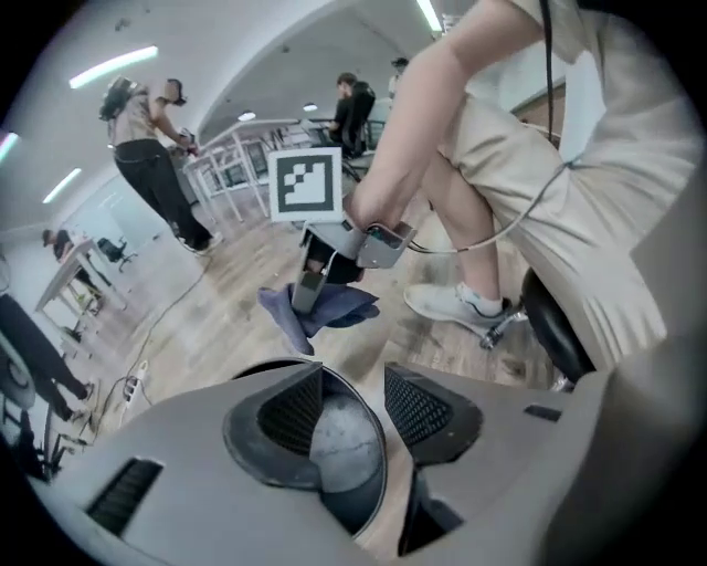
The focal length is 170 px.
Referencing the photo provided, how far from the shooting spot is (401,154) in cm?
15.7

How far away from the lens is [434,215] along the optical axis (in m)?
0.945

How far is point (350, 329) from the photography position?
19.45 inches

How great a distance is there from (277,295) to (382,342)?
0.338m

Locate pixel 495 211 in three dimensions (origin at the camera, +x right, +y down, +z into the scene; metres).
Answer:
(0.282, -0.141, 0.264)

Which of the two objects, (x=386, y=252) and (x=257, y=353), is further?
(x=257, y=353)

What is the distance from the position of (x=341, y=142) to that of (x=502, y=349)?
6.342 ft

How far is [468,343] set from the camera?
1.326ft

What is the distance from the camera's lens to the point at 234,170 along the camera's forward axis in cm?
266.6

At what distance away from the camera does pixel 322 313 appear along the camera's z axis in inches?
8.87

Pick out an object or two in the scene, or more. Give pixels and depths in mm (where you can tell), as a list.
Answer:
- trash bin (381, 442)
- cloth (320, 311): 225 mm

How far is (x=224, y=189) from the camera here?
1.150 meters

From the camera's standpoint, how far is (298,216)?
141 millimetres

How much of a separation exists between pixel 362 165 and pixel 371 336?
6.469 feet

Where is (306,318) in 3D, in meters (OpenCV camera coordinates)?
(-0.068, 0.052, 0.226)

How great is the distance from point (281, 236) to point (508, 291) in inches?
47.73

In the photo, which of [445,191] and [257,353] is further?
[257,353]

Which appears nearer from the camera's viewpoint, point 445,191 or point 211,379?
point 445,191
